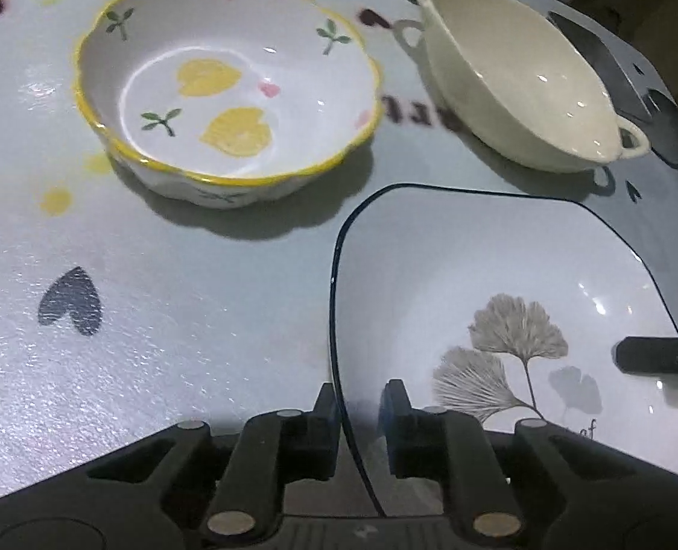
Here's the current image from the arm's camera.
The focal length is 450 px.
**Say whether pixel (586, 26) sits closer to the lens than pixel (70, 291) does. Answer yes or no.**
No

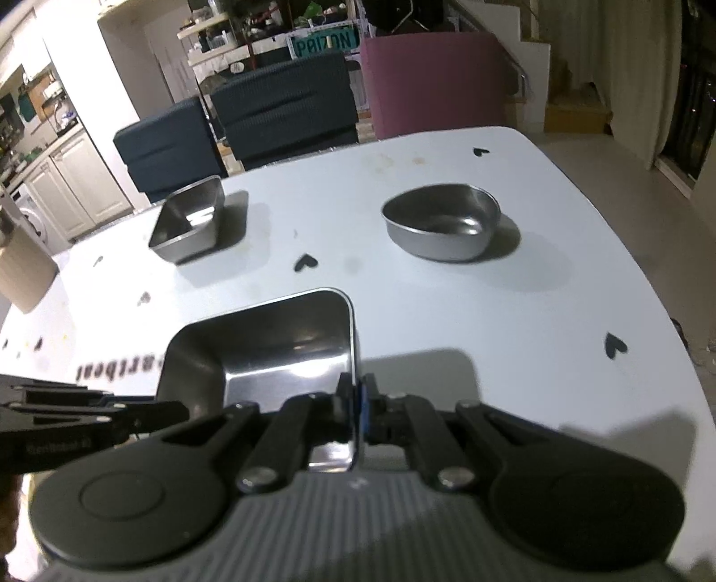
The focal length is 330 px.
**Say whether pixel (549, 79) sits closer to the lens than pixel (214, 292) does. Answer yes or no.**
No

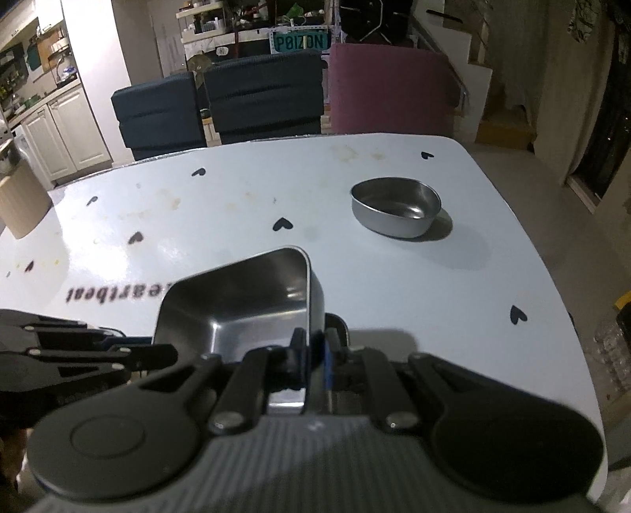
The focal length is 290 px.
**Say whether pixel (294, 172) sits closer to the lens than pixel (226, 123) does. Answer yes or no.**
Yes

